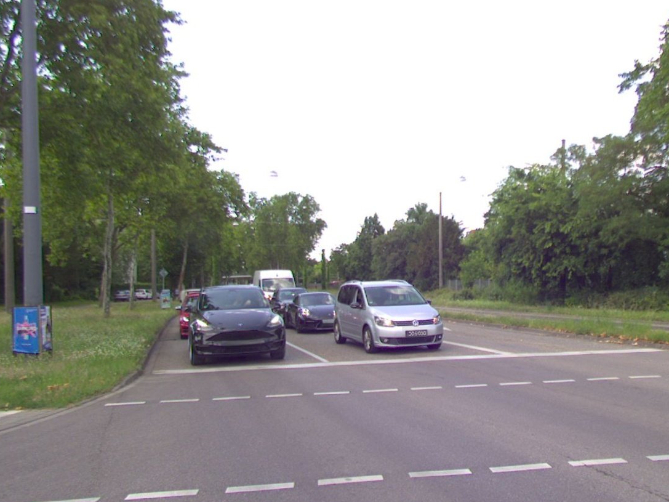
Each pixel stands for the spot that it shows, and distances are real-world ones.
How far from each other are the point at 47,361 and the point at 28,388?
11.3 feet

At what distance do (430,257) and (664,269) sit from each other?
38.5 m

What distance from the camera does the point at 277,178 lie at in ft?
121

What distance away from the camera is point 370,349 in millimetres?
13660

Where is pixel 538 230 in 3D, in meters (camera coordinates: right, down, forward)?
(11.93, -1.19, 34.71)

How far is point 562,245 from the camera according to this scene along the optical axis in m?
33.7

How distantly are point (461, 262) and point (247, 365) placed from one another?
5664 centimetres

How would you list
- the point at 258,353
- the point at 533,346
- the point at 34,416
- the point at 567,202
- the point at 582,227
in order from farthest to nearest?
1. the point at 567,202
2. the point at 582,227
3. the point at 533,346
4. the point at 258,353
5. the point at 34,416

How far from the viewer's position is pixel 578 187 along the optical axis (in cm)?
3327

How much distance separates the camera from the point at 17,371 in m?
11.1

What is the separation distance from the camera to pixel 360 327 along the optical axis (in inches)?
561

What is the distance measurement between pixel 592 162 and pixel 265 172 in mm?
18253

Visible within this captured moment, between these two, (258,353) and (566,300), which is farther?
(566,300)

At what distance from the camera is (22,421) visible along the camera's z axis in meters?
7.84

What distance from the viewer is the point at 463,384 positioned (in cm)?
917

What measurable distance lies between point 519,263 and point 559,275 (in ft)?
8.29

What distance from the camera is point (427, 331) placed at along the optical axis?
1301cm

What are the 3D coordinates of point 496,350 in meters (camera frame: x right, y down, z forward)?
(3.70, 2.19, 13.48)

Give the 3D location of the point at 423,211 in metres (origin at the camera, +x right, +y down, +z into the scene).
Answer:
(11.42, -4.89, 77.59)

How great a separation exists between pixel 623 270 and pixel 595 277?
2811 mm

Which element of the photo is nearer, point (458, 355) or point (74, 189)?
point (458, 355)

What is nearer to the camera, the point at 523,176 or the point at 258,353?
the point at 258,353

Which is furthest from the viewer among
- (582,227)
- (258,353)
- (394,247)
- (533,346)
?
(394,247)
